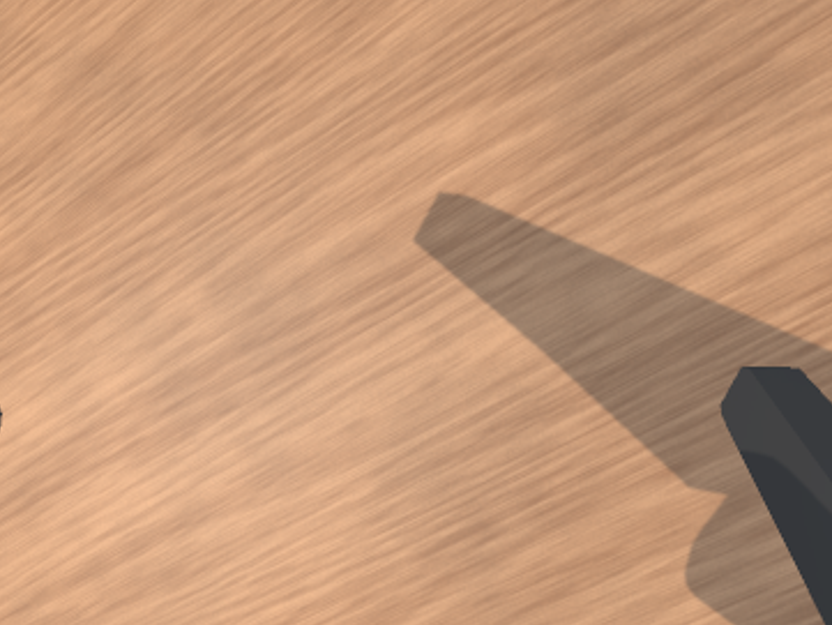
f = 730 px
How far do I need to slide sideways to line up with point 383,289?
From here, 0.4 inches right.

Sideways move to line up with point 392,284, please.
Around 0.5 inches right.

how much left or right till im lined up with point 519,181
Looks like 1.5 inches right.

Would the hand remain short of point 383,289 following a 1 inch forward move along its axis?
yes

